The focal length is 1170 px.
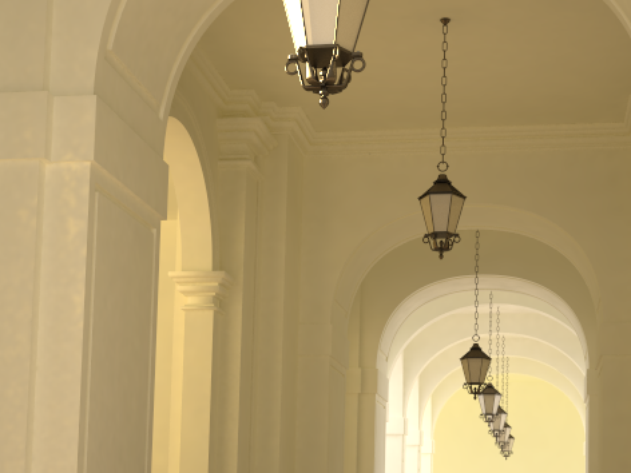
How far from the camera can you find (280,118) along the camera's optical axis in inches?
608

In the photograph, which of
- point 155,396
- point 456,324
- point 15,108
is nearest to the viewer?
point 15,108

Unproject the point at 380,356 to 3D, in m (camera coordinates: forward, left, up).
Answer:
(20.50, -1.14, -2.10)

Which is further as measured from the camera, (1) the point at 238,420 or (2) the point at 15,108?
(1) the point at 238,420

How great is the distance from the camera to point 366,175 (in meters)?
16.2

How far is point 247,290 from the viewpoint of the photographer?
47.8ft

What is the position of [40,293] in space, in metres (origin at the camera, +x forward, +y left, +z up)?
(7.46, 1.73, -0.37)

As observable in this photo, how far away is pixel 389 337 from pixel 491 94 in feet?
23.9

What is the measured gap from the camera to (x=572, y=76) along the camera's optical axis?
46.2ft

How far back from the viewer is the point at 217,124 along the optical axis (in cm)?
1468

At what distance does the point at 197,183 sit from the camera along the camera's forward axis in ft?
45.3

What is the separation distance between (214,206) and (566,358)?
20075 mm

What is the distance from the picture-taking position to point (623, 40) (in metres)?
13.1

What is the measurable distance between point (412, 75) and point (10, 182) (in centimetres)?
747

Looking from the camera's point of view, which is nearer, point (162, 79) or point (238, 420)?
point (162, 79)

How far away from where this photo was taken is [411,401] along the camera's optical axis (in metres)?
32.6

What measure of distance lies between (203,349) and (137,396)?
18.3ft

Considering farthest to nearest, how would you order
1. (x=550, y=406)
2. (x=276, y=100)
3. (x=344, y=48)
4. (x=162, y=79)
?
(x=550, y=406) → (x=276, y=100) → (x=162, y=79) → (x=344, y=48)

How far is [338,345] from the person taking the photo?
1625 cm

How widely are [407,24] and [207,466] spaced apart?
17.7ft

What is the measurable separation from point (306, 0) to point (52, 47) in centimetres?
271

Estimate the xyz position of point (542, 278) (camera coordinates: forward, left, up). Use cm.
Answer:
(1993, -385, -72)
